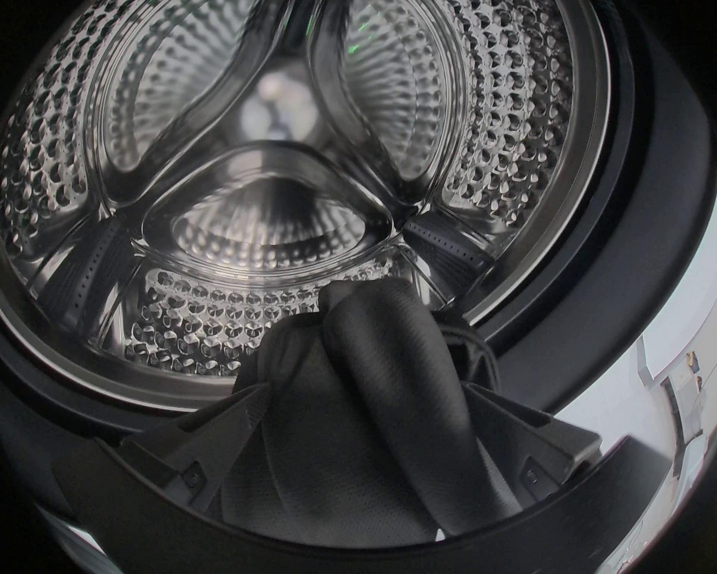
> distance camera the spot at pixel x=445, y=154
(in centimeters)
25 centimeters
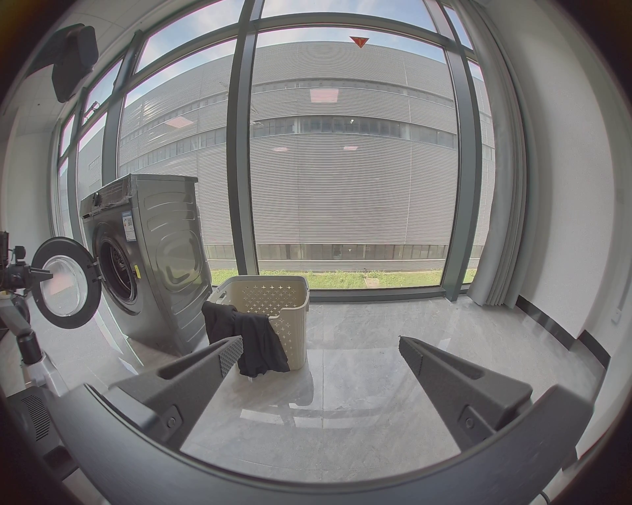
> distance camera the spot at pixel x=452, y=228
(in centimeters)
104 centimeters
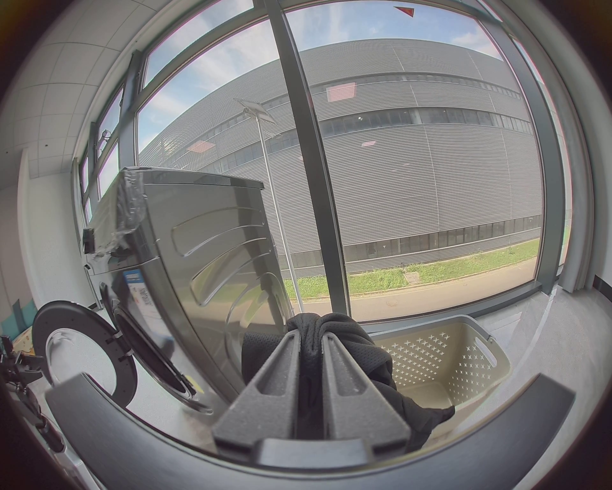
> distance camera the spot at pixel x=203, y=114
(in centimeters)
73 centimeters
